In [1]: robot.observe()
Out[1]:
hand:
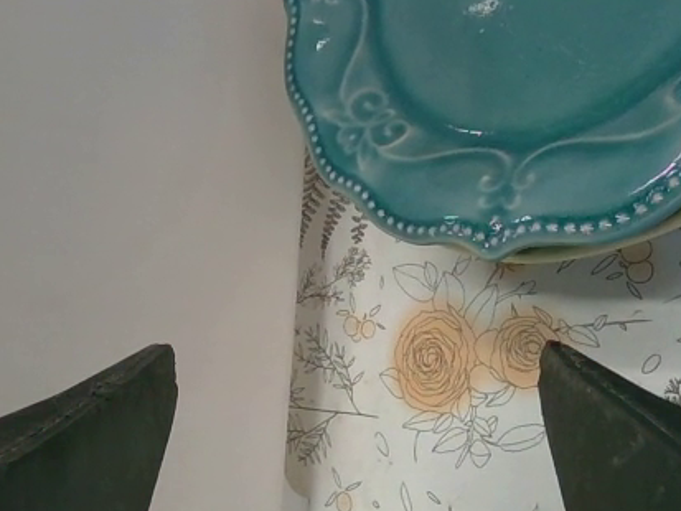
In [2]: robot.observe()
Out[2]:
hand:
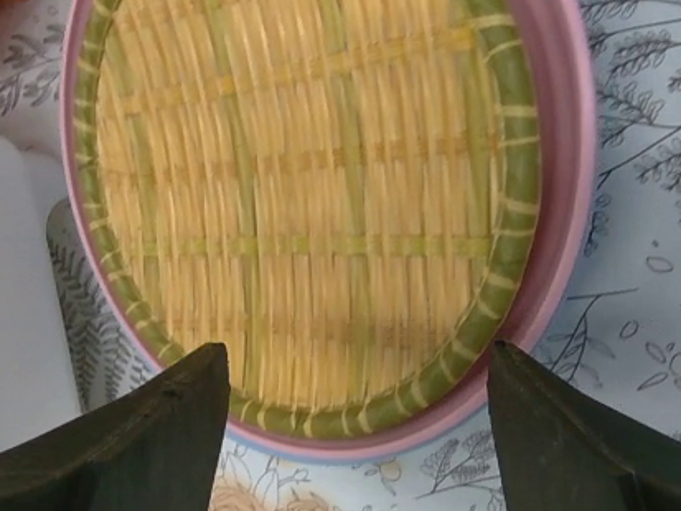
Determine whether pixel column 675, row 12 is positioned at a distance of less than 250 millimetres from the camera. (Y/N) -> Y
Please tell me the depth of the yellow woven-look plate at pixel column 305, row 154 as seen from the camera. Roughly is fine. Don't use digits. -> Two hundred nine millimetres
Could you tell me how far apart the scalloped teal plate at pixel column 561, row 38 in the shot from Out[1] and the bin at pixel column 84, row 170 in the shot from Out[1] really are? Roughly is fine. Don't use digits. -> One hundred fifty millimetres
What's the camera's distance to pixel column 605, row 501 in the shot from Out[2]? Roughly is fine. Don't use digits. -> Seventy-five millimetres
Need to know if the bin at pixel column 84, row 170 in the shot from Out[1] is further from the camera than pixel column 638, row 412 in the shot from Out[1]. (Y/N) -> Y
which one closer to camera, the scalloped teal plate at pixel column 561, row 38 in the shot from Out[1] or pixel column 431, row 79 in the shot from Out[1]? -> The scalloped teal plate at pixel column 561, row 38 in the shot from Out[1]
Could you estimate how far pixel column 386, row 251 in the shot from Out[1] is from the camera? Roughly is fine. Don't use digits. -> Two hundred eighty-six millimetres
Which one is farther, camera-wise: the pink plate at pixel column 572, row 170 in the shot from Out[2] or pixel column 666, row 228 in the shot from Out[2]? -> Pixel column 666, row 228 in the shot from Out[2]
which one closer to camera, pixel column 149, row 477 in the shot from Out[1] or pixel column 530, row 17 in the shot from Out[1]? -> Pixel column 149, row 477 in the shot from Out[1]
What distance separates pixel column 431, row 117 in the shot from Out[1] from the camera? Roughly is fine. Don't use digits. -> Two hundred fourteen millimetres
